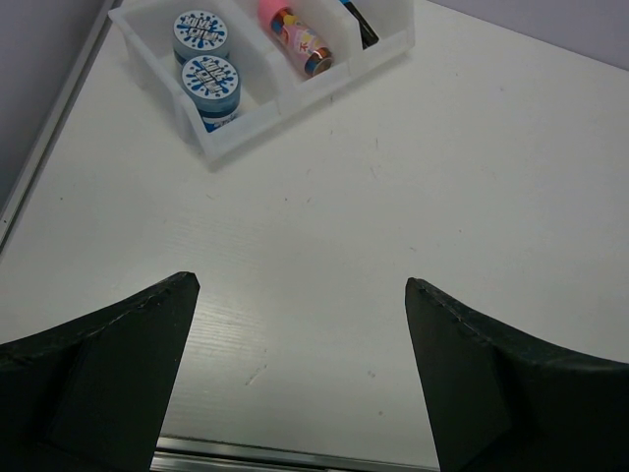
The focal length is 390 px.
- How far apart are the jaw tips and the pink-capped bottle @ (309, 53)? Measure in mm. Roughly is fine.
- About 425 millimeters.
